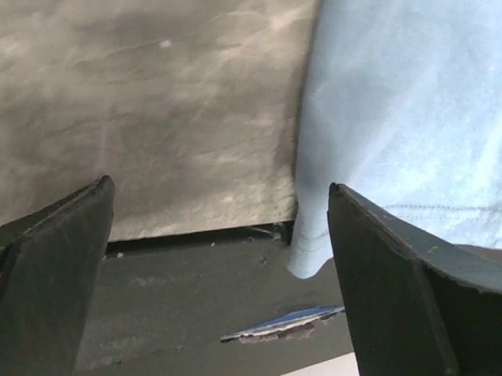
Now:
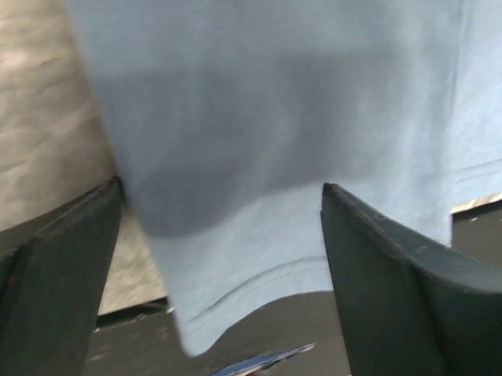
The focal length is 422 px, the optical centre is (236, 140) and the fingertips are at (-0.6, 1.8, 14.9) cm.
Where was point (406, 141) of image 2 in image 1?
out of view
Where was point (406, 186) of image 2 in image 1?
[497, 149]
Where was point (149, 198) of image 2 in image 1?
[325, 105]
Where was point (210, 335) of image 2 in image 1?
[320, 260]
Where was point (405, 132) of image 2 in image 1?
out of view
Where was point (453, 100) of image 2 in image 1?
out of view
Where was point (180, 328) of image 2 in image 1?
[299, 247]
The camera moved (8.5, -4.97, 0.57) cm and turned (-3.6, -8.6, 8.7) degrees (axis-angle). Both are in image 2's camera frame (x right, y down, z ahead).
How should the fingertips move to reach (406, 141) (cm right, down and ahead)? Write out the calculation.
Match in image 1: out of view, so can't triangulate
Depth by eye ≈ 18.3 cm
Right of the camera = (x − centre x) × depth ÷ focal length = (406 − 236) × 18.3 ÷ 422 = 7.4 cm
Down from the camera = (y − centre y) × depth ÷ focal length = (141 − 140) × 18.3 ÷ 422 = 0.0 cm
Offset = (right, down, depth) − fingertips = (7.4, 0.0, 18.3) − (-0.6, 1.8, 14.9) = (8.0, -1.8, 3.4) cm
Between the fingers? no
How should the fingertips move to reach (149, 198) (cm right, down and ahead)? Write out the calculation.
Match in image 1: (325, 105)
Lens distortion: small
With the camera's turn undone = (325, 105) rotated by (3.6, 8.6, -8.7) degrees = (386, 57)
Parallax in x = 386 − 149 = 237 px
Pixels from centre = 386 − 236 = 150 px
Depth = (focal length × move right − pixels from centre × move ahead) ÷ parallax = (422 × 8.5 − 150 × 0.57) ÷ 237 = (3587 − 85.5) ÷ 237 = 3501.5 ÷ 237 = 14.8 cm
Right of the camera = (x − centre x) × depth ÷ focal length = (149 − 236) × 14.8 ÷ 422 = -3.1 cm
Down from the camera = (y − centre y) × depth ÷ focal length = (198 − 140) × 14.8 ÷ 422 = 2.0 cm
Offset = (right, down, depth) − fingertips = (-3.1, 2.0, 14.8) − (-0.6, 1.8, 14.9) = (-2.5, 0.2, -0.1) cm
Between the fingers? maybe
